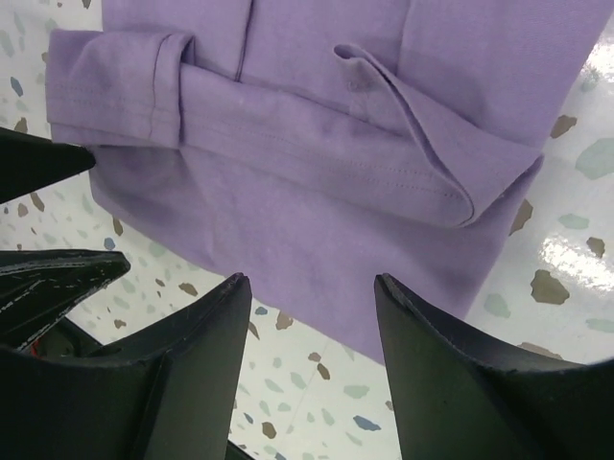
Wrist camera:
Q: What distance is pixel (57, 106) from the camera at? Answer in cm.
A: 21.8
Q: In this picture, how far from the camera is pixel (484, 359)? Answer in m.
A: 0.066
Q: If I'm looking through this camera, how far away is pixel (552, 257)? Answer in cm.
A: 17.5
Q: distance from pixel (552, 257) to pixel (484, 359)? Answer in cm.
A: 13.6
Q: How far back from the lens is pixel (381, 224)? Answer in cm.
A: 19.0
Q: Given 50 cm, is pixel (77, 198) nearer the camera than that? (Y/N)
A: Y
